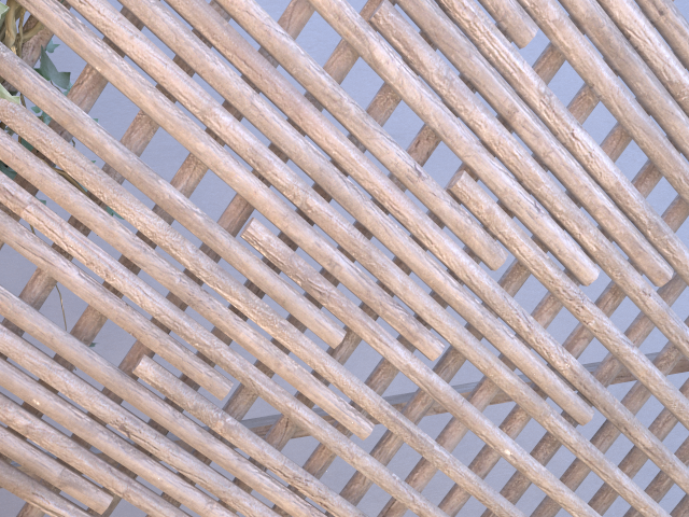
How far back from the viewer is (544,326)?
1480mm

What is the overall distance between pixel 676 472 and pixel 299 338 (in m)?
0.70

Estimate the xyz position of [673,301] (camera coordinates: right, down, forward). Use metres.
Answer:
(0.55, 0.07, 1.54)

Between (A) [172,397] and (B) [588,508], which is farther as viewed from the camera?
(B) [588,508]

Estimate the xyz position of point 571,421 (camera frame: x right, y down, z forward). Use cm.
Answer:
(38, 26, 150)

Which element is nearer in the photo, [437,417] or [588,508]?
[588,508]

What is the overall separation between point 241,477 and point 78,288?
1.11 feet

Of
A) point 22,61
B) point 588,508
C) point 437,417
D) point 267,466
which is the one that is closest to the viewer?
point 22,61

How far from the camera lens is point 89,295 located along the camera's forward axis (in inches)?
48.9

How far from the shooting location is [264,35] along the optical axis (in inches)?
50.9

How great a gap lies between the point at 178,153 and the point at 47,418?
807mm

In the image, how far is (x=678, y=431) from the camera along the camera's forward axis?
2868 millimetres

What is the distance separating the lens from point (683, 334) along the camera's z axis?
147 cm

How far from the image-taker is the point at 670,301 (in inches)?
60.3

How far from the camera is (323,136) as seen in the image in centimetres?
132

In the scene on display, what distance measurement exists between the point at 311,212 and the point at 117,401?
38cm

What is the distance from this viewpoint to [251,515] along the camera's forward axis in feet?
4.29

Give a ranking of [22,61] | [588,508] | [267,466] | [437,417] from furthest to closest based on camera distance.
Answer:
1. [437,417]
2. [588,508]
3. [267,466]
4. [22,61]

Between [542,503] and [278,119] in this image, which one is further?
[542,503]

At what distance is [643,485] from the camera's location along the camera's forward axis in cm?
286

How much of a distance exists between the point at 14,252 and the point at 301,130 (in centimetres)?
148

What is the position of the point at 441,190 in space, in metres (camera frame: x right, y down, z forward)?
(0.14, -0.09, 1.37)

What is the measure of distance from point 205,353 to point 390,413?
0.29 metres
